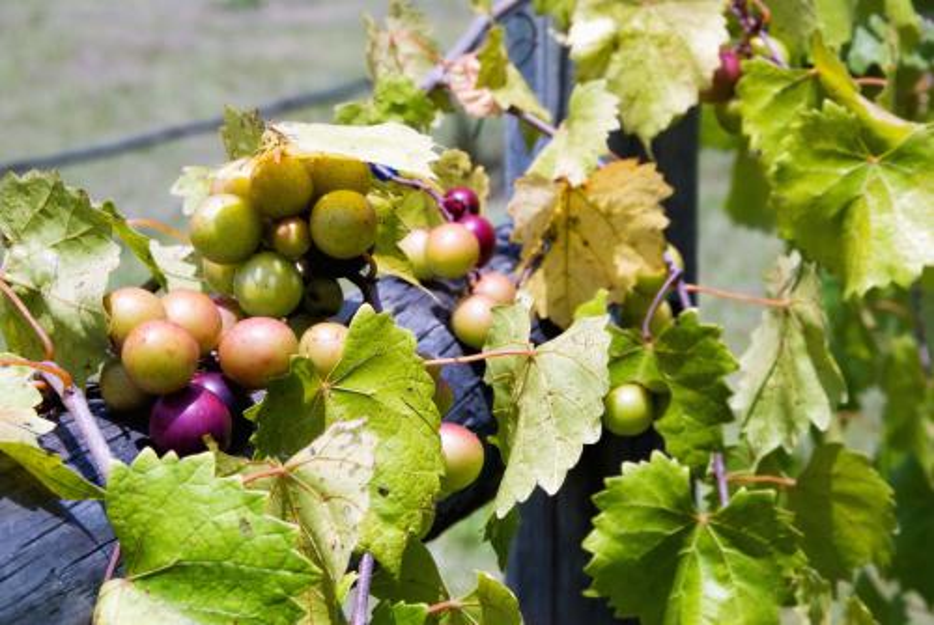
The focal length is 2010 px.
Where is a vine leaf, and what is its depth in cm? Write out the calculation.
Pixel: (385, 415)
Edge pixels: (350, 325), (415, 532)
Size in pixels = √((415 - 350)² + (532 - 325)²) = 217 px
True size ≈ 6.8 cm
Depth = focal length × true size / size in pixels = 2010 × 6.8 / 217 = 63.0 cm
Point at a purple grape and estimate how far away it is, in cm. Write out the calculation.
Pixel: (189, 420)
Edge pixels: (150, 428), (228, 415)
Size in pixels = √((228 - 150)² + (428 - 415)²) = 79 px
True size ≈ 2.5 cm
Depth = focal length × true size / size in pixels = 2010 × 2.5 / 79 = 63.6 cm
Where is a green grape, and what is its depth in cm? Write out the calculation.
Pixel: (342, 224)
Edge pixels: (337, 191), (348, 258)
Size in pixels = √((348 - 337)² + (258 - 191)²) = 68 px
True size ≈ 2.3 cm
Depth = focal length × true size / size in pixels = 2010 × 2.3 / 68 = 68.0 cm
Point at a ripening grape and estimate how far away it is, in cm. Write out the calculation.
Pixel: (159, 357)
Edge pixels: (124, 344), (195, 368)
Size in pixels = √((195 - 124)² + (368 - 344)²) = 75 px
True size ≈ 2.4 cm
Depth = focal length × true size / size in pixels = 2010 × 2.4 / 75 = 64.3 cm
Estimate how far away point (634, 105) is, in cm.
85.9
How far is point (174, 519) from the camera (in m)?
0.567
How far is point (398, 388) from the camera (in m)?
0.636
